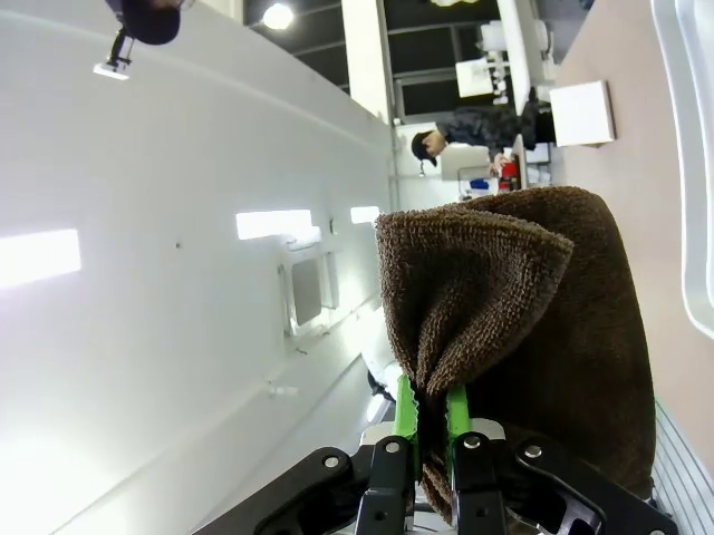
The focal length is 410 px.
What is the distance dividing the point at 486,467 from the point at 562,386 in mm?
64

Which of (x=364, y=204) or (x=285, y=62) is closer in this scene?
(x=285, y=62)

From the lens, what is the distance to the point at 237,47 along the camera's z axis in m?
2.497

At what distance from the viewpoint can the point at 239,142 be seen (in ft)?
8.432

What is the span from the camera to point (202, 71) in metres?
2.183

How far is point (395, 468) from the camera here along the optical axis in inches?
3.56

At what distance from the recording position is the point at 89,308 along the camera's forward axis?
1.521 meters

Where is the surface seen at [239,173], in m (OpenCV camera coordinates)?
(-0.742, -0.703, 2.570)

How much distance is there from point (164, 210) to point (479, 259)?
2123 mm

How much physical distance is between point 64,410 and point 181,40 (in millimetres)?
2078

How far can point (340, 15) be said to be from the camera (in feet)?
17.866

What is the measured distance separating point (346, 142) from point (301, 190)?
4.286 feet

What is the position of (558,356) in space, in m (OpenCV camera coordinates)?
(0.073, 0.027, 0.130)

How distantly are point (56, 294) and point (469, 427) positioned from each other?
5.793ft

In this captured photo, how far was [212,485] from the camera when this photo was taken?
2.117 m

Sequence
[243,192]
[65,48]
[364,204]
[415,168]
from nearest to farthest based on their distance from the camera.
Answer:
1. [65,48]
2. [243,192]
3. [364,204]
4. [415,168]

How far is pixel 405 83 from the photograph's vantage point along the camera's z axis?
5865 mm

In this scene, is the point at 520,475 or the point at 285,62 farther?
the point at 285,62

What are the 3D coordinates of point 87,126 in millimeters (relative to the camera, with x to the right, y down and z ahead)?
(-1190, -690, 1478)

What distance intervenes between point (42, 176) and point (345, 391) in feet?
10.784

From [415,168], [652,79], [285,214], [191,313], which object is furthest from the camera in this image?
[415,168]

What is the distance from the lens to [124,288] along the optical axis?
1704mm

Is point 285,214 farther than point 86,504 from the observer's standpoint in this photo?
Yes
